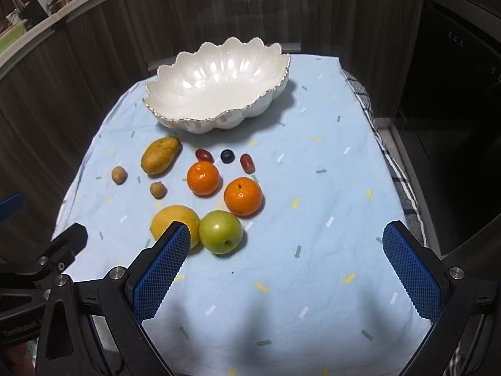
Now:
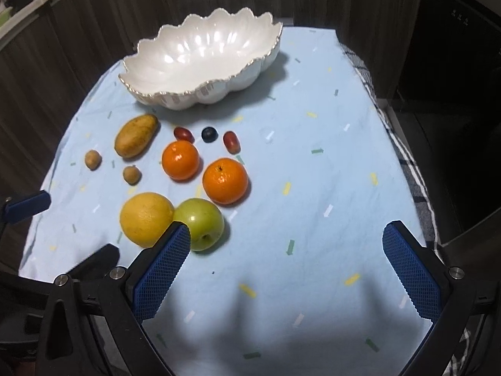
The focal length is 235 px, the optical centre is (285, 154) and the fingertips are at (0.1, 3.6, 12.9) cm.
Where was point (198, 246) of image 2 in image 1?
[220, 250]
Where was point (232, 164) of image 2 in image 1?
[249, 182]
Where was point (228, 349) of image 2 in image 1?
[243, 338]
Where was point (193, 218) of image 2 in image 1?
[217, 226]
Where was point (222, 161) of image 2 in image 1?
[241, 180]
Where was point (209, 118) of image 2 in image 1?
[227, 142]
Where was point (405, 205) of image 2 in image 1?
[396, 216]
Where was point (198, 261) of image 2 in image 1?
[219, 263]
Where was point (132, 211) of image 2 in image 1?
[164, 220]
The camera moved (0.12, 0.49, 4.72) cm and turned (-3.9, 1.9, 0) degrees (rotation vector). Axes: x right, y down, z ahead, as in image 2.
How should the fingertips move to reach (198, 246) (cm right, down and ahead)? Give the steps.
Match in image 1: (220, 250)
Lens distortion: too large to triangulate
Depth ≈ 18.7 cm
Right of the camera ≈ -7.8 cm
Down from the camera ≈ 8.1 cm
Offset = (right, down, depth) − fingertips = (-7.8, 8.1, 18.7) − (0.1, 3.6, 12.9) = (-7.9, 4.5, 5.8) cm
If I closed now, would that point be between the fingertips? no
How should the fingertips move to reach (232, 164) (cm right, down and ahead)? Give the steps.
Match in image 1: (249, 182)
Lens distortion: small
Corrected for the turn = (249, 182) rotated by (3.9, -1.9, 0) degrees = (241, 166)
Shift in x = 241 − 232 = 9 px, too small to triangulate
Depth ≈ 22.9 cm
Right of the camera = (x − centre x) × depth ÷ focal length = (232 − 285) × 22.9 ÷ 235 = -5.2 cm
Down from the camera = (y − centre y) × depth ÷ focal length = (164 − 154) × 22.9 ÷ 235 = 1.0 cm
Offset = (right, down, depth) − fingertips = (-5.2, 1.0, 22.9) − (0.1, 3.6, 12.9) = (-5.3, -2.6, 10.0) cm
If I closed now, would that point be between the fingertips? no
